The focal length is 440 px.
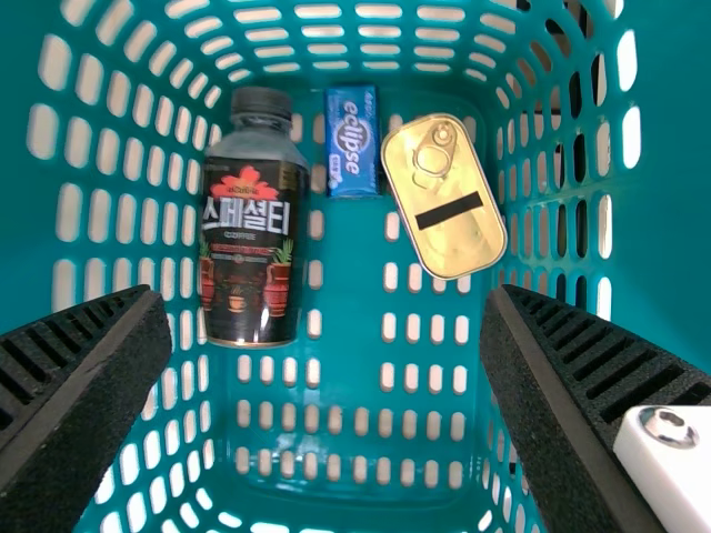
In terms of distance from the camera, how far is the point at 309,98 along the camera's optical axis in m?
0.318

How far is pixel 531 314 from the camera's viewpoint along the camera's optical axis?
103 mm

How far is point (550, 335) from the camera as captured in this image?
0.097 m

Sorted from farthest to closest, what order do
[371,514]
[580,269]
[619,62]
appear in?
1. [371,514]
2. [580,269]
3. [619,62]

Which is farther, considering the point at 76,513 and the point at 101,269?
the point at 101,269

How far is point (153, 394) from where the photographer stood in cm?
25.2

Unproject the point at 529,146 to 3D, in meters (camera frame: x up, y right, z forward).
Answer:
(0.065, 0.099, 0.247)

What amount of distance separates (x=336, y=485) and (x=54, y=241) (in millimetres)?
256

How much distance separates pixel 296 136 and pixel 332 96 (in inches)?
1.65

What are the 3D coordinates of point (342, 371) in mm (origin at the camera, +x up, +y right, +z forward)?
(-84, -10, 324)

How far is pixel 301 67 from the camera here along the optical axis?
0.964 feet

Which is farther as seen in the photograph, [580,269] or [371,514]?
[371,514]

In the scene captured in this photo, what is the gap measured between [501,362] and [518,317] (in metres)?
0.012

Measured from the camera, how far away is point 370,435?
325 millimetres

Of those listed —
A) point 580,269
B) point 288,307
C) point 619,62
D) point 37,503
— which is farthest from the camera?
point 288,307

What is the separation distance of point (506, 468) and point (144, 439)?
218 millimetres

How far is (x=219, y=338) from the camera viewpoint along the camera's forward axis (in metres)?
0.269

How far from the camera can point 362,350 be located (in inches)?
12.71

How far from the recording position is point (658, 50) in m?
0.148

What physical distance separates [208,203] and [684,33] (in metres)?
0.234

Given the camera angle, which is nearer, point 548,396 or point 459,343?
point 548,396

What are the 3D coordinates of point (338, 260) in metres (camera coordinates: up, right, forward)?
(-0.001, -0.013, 0.322)

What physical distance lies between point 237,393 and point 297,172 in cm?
17.8
